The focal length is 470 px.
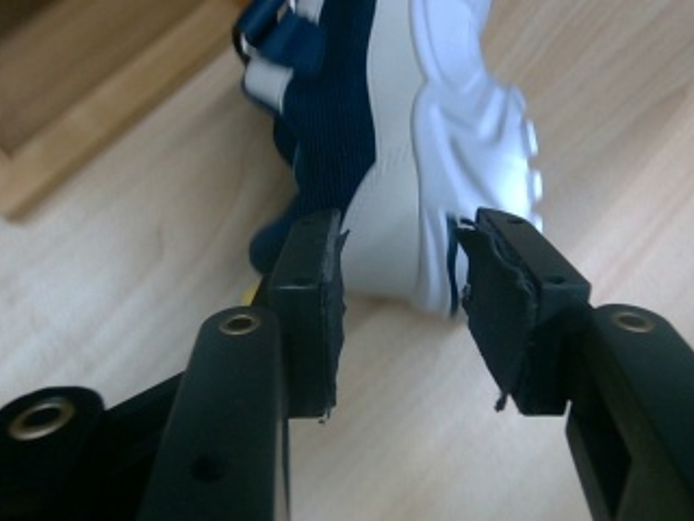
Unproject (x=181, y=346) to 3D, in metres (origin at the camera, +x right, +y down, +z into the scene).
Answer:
(-0.074, 0.038, 0.214)

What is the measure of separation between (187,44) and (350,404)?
0.190 metres

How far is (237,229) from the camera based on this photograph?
0.739 feet

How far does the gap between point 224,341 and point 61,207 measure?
0.196 metres

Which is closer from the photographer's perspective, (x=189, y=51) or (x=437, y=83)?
(x=437, y=83)

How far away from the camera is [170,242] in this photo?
224 millimetres

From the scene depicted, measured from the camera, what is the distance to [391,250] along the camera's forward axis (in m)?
0.157

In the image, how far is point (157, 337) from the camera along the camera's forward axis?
0.706 feet

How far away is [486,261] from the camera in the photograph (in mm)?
101

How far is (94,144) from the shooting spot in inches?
8.93

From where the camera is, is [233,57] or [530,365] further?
[233,57]

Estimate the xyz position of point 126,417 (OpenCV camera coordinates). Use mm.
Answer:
(-31, 22, 69)

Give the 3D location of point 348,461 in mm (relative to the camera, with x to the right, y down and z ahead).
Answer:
(1, 87, 203)

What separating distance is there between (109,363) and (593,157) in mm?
250

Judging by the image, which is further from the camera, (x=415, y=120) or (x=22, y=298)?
(x=22, y=298)

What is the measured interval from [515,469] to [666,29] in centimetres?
24.6

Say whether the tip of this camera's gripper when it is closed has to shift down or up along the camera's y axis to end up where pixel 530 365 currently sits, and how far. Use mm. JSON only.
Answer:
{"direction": "down", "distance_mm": 24}

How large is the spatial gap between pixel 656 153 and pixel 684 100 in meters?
0.036

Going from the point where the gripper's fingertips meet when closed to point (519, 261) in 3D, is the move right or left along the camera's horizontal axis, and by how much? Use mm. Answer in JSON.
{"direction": "right", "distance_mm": 22}

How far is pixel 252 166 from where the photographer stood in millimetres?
232

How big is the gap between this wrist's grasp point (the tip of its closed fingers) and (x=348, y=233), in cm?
5.0

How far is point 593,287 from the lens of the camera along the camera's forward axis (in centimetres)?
21.7

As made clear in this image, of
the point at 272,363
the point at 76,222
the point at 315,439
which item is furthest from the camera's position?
the point at 76,222

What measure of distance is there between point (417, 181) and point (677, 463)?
0.112 m

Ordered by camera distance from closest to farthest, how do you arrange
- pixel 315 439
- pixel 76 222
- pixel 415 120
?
pixel 415 120 < pixel 315 439 < pixel 76 222

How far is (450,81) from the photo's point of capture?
0.512 feet

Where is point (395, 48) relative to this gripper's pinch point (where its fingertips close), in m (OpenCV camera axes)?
(0.005, -0.066, 0.049)
